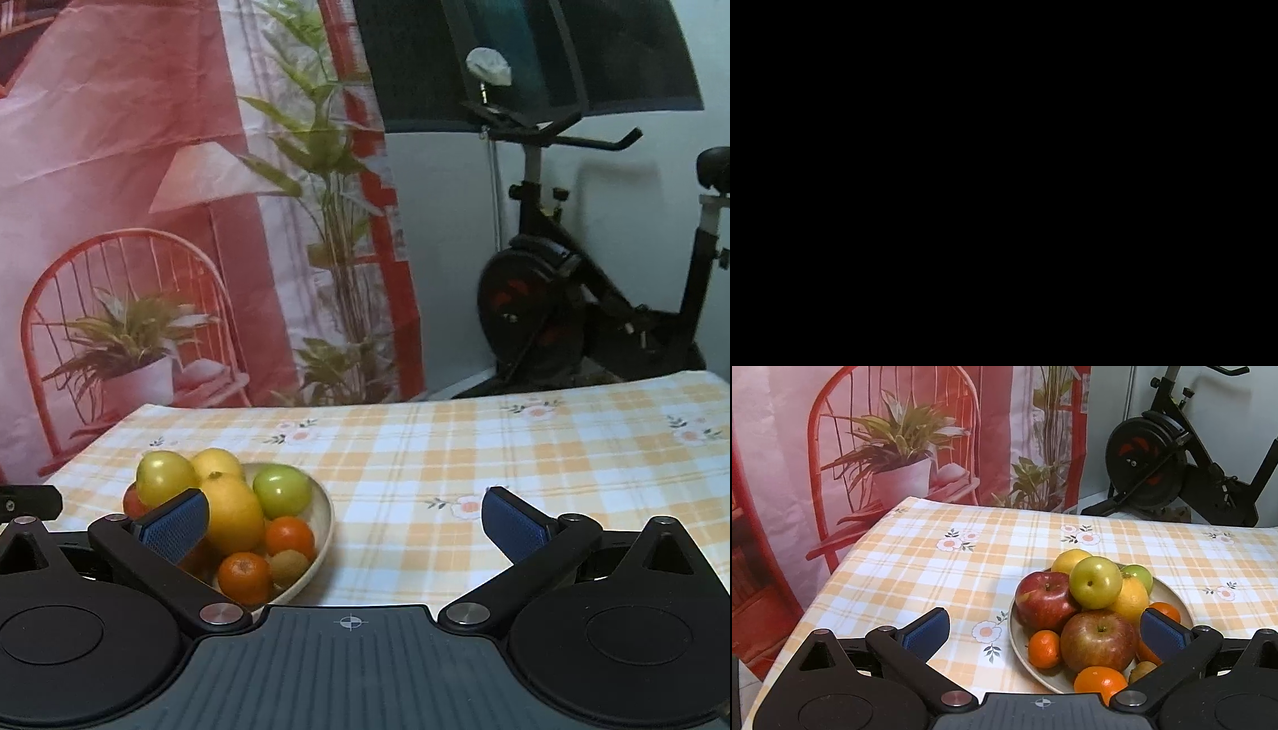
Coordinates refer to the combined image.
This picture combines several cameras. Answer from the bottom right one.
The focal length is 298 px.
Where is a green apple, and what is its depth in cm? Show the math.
Location: (1096, 582)
Edges: (1077, 563), (1115, 601)
Size in pixels = sqrt((1115 - 1077)**2 + (601 - 563)**2) = 54 px
True size ~ 4.7 cm
Distance from the camera = focal length * true size / size in pixels = 298 * 4.7 / 54 = 25.9 cm
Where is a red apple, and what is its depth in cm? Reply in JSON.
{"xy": [1045, 600], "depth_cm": 26.5}
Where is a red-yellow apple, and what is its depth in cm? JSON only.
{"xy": [1097, 641], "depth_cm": 22.3}
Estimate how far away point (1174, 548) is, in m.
0.453
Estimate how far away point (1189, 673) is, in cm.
6.5
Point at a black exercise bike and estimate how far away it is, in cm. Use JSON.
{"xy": [1205, 486], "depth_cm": 117.4}
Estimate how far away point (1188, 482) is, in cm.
125.4
